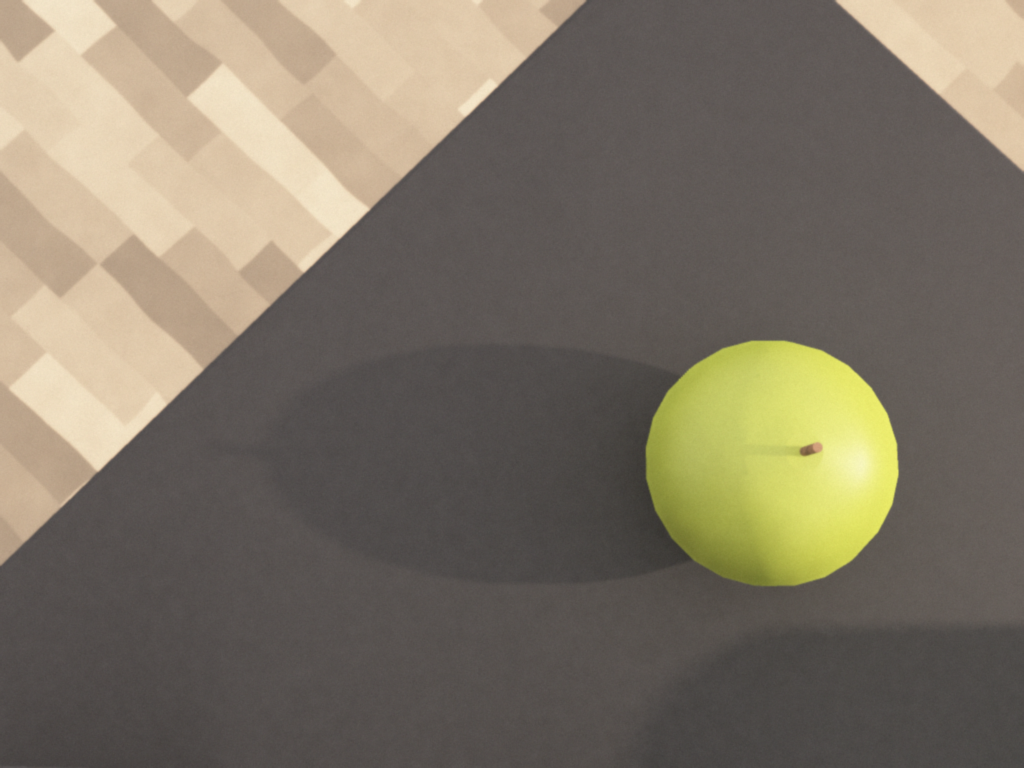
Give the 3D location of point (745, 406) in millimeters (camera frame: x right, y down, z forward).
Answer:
(58, 6, 292)

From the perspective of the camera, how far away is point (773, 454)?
0.29 metres

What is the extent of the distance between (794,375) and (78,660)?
0.21 meters

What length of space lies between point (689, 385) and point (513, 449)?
6.2 cm

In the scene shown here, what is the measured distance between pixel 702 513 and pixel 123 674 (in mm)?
166

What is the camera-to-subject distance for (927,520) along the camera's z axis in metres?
0.35

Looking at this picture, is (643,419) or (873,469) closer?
(873,469)

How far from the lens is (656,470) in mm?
308

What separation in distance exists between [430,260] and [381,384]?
0.04 metres

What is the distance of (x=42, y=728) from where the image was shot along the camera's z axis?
322 mm

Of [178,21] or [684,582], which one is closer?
[684,582]

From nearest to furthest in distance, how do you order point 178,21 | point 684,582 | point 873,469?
point 873,469 < point 684,582 < point 178,21

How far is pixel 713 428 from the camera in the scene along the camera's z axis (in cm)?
29.3

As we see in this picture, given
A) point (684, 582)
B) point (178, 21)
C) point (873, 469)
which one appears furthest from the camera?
point (178, 21)

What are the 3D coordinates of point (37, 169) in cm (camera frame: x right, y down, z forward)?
(-46.5, -21.0, 114.8)

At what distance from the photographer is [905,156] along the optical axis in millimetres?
366

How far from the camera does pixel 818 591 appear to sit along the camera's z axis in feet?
1.13

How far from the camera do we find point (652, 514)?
0.34 m

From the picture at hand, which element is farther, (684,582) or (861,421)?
(684,582)

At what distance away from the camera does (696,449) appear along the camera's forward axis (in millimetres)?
295

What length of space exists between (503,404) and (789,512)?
9.5cm

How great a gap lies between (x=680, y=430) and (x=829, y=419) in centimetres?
3.7

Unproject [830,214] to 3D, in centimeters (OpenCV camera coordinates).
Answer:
(9.8, -5.2, 36.2)
